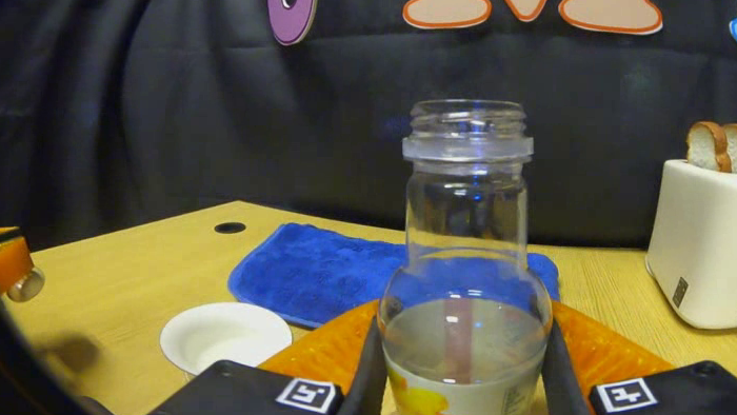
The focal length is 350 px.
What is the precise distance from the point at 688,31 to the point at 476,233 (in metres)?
0.487

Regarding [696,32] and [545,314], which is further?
[696,32]

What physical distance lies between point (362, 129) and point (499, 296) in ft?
1.533

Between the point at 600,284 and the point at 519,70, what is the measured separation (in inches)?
13.46

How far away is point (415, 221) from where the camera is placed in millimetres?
104

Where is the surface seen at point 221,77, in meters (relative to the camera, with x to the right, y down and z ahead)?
(-0.308, -0.264, 0.576)

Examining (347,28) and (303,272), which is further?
(347,28)

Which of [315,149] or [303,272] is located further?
[315,149]

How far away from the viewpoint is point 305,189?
62.2 centimetres

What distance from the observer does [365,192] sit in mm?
569

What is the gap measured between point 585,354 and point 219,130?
679mm

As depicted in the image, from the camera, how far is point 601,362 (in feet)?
0.258

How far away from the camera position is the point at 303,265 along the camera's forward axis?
0.364 meters

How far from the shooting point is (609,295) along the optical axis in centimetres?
30.2

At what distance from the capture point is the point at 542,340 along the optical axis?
0.322 ft

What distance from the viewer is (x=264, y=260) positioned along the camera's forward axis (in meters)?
0.371

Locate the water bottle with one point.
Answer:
[465, 277]

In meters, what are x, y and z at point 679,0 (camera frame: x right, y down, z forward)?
(0.402, -0.317, 0.219)
